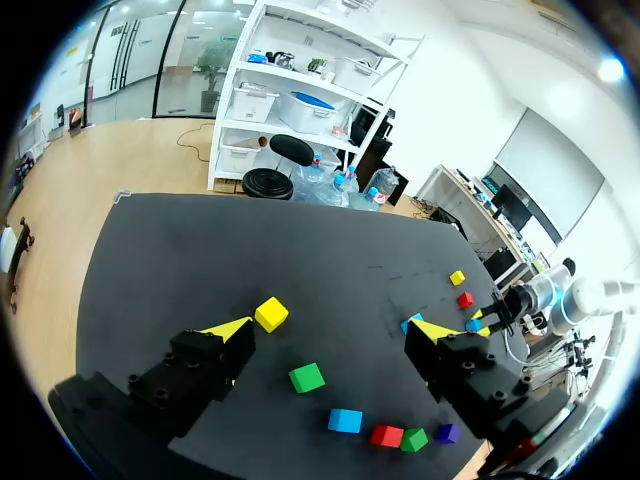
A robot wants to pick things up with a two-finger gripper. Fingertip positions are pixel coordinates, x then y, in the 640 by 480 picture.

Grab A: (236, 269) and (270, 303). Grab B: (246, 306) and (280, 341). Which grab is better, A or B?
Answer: B

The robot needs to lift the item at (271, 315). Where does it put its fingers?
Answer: [[256, 304], [283, 331]]

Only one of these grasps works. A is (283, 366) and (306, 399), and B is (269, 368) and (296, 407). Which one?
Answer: A

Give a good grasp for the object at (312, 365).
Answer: [[285, 386], [321, 372]]

